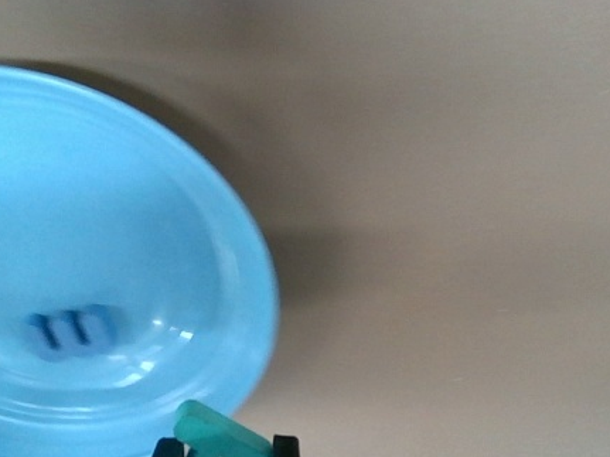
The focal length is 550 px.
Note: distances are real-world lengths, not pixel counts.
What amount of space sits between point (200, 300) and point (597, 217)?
18.2 centimetres

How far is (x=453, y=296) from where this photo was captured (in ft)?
0.879

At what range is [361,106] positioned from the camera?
0.708 feet

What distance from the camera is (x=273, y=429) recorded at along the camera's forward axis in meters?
0.298

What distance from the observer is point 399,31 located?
20.4cm

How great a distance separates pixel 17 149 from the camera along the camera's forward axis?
19.5 cm

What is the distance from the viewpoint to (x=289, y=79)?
0.206 meters

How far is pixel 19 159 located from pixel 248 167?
8.7cm

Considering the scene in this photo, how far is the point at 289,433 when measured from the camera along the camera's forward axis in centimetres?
30.1

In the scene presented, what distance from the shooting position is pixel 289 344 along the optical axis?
0.269 metres

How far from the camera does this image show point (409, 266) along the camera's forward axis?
25.6 centimetres

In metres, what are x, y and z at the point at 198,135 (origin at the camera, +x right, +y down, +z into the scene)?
(-0.041, -0.036, 0.211)

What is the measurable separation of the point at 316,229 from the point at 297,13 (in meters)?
0.088

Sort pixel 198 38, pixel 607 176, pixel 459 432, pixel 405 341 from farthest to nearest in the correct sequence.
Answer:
1. pixel 459 432
2. pixel 405 341
3. pixel 607 176
4. pixel 198 38

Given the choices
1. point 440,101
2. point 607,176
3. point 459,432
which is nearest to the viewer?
point 440,101

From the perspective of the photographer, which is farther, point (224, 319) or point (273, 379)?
point (273, 379)

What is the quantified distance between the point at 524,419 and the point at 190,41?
0.274m

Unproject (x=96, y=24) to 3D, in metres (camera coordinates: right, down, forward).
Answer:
(-0.072, -0.070, 0.187)

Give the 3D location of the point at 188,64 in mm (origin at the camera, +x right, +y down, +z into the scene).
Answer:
(-42, -59, 198)

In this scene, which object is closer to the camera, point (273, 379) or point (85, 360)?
point (85, 360)

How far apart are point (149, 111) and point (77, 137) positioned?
0.092ft

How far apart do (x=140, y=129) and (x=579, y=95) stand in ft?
0.556

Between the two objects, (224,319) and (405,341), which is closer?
(224,319)
